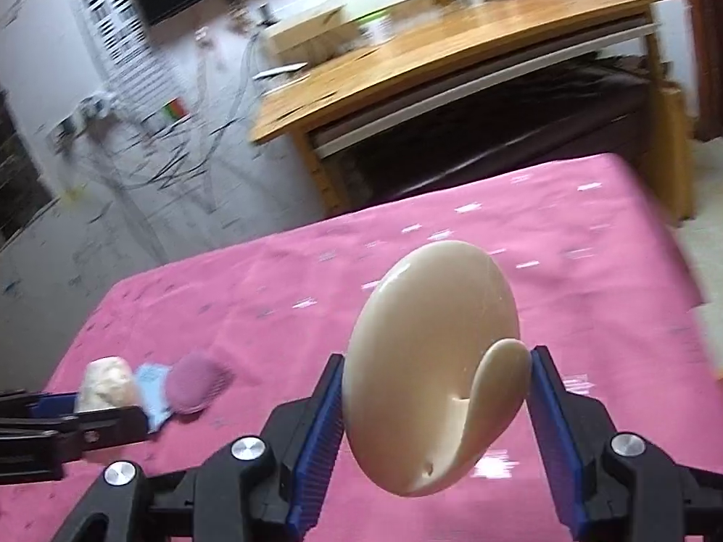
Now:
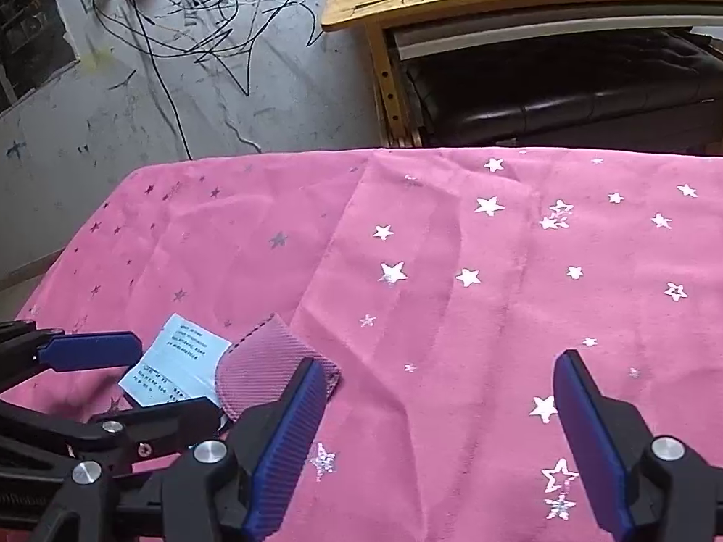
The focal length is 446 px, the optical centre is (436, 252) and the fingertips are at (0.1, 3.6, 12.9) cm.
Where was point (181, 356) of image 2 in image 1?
[145, 383]
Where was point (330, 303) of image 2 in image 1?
[238, 341]
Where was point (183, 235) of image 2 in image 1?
[149, 318]
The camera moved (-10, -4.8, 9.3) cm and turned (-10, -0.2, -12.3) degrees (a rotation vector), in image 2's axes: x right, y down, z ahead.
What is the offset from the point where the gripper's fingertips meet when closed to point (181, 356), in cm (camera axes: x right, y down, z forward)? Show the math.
Same point in image 1: (145, 383)
Lens distortion: noticeable, but triangulation still works here
With the camera's turn undone = (145, 383) rotated by (10, 0.2, 12.3) degrees = (141, 240)
Parallax in y = 240 − 356 = -116 px
Pixels from centre = 240 − 252 = -12 px
Depth = (focal length × move down − pixels from centre × move ahead) ÷ parallax = (446 × (-4.8) − (-12) × 9.3) ÷ (-116) = (-2140.8 − (-111.6)) ÷ (-116) = -2029.2 ÷ (-116) = 17.5 cm
Right of the camera ≈ -11.6 cm
Down from the camera ≈ 4.7 cm
Offset = (right, down, depth) − fingertips = (-11.6, 4.7, 17.5) − (0.1, 3.6, 12.9) = (-11.7, 1.1, 4.6) cm
Between the fingers? no
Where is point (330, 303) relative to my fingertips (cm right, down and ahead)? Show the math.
Same point in image 1: (238, 341)
Lens distortion: too large to triangulate
Depth by eye ≈ 20.5 cm
Right of the camera = (x − centre x) × depth ÷ focal length = (330 − 436) × 20.5 ÷ 446 = -4.9 cm
Down from the camera = (y − centre y) × depth ÷ focal length = (303 − 252) × 20.5 ÷ 446 = 2.3 cm
Offset = (right, down, depth) − fingertips = (-4.9, 2.3, 20.5) − (0.1, 3.6, 12.9) = (-5.0, -1.3, 7.6) cm
Between the fingers? no
